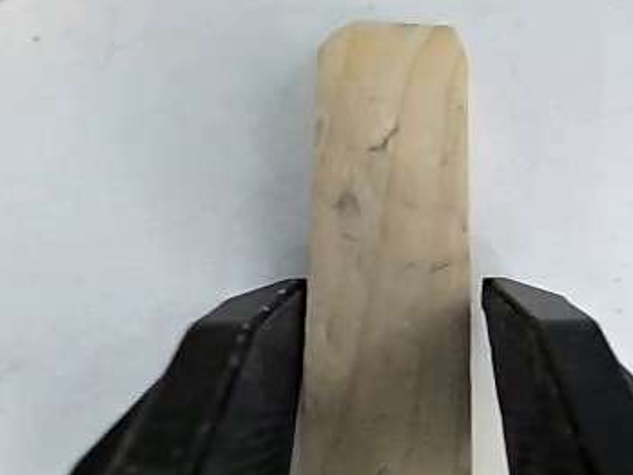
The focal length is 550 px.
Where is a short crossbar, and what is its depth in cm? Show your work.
Position in the image: (390, 133)
Endpoints: (303, 359), (468, 357)
Apparent size = sqrt((468 - 303)**2 + (359 - 357)**2) = 165 px
Physical size ~ 2.6 cm
Depth = focal length * physical size / apparent size = 550 * 2.6 / 165 = 8.7 cm
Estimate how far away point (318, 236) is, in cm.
9.0
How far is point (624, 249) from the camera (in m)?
0.111
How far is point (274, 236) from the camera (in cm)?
10.4
